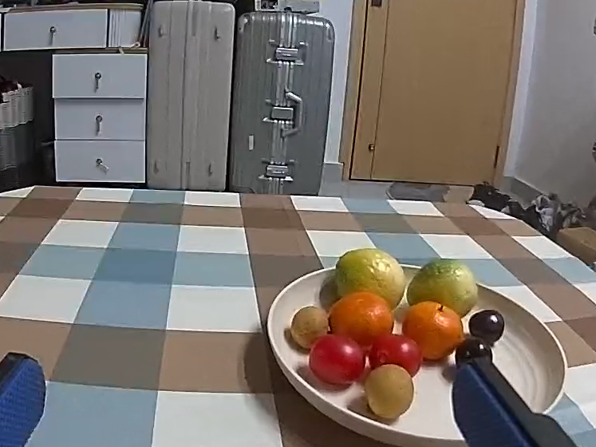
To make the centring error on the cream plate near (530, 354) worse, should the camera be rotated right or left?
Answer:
Left.
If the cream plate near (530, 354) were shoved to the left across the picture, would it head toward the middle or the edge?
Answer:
The middle.
